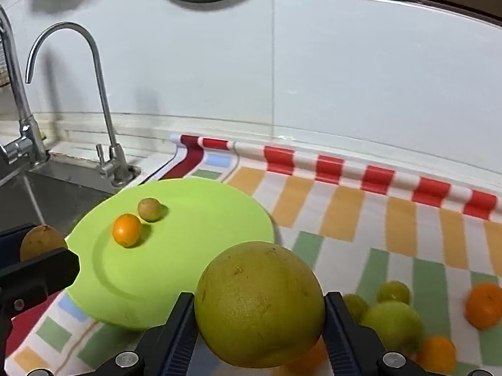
> In this photo, with respect to the lime green plate at (131, 288), does the big yellow-green fruit at (259, 300) appear left or right?
A. left B. right
B
> Is the big yellow-green fruit at (259, 300) skinnier than 2 centimeters?
A. No B. Yes
A
> Which is true of the big yellow-green fruit at (259, 300) compared with the lime green plate at (131, 288): it is farther from the camera, or it is closer to the camera?
A. farther B. closer
B
